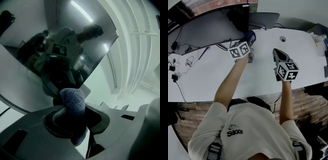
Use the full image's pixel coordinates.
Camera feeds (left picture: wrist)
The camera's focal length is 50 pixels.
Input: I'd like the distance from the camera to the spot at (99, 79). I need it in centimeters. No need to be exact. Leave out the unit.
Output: 87
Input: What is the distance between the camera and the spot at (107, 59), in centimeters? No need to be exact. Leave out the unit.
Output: 82
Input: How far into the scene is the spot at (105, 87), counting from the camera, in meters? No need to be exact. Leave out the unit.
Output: 1.13
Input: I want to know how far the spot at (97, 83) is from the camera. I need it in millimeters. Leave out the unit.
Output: 863
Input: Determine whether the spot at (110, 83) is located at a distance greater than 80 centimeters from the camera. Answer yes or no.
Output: yes
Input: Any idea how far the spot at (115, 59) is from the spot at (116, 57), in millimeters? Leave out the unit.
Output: 30
